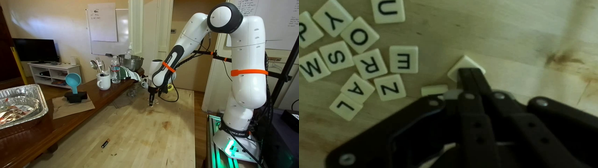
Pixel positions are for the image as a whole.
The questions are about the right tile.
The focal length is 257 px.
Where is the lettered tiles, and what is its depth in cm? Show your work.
Location: (370, 64)
Endpoints: (357, 69), (383, 60)
Apparent size = √((383 - 357)² + (69 - 60)²) = 28 px
Physical size ≈ 1.9 cm
Distance = focal length · physical size / apparent size = 257 · 1.9 / 28 = 17.4 cm
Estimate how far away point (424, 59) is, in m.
0.172
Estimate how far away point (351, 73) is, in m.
0.179
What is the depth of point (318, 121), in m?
0.200
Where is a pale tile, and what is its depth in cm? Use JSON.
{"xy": [465, 62], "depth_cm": 17.1}
